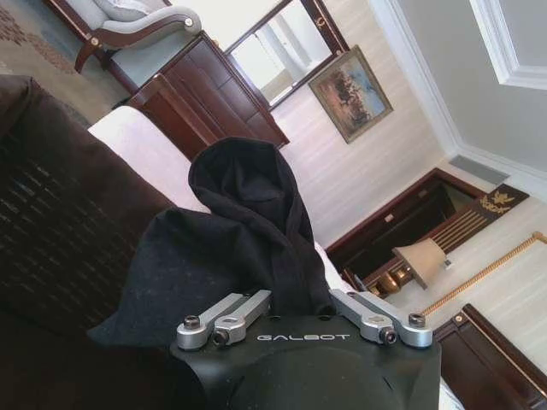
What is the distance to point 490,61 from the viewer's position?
2666 mm

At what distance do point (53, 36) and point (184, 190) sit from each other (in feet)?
6.844

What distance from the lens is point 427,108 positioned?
3.712 metres

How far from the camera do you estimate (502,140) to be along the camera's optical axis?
10.639 ft

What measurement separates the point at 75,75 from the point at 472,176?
3737mm

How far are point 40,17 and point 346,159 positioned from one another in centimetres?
295.4

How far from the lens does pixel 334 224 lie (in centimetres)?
413.4

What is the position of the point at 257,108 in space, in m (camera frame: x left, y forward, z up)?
(0.145, 2.912, 0.880)

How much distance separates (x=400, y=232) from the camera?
161.63 inches

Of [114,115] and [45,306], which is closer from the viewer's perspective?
[45,306]

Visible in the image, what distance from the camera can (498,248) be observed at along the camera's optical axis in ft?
9.303

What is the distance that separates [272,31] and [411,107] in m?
1.719

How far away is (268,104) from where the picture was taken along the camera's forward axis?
3.337m

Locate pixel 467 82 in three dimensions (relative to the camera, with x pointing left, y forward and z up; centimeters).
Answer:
(-178.6, 308.8, 117.9)

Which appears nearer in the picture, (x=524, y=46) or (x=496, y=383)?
(x=496, y=383)

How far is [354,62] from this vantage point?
11.018 feet

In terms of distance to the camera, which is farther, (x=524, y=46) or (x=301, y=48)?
(x=301, y=48)
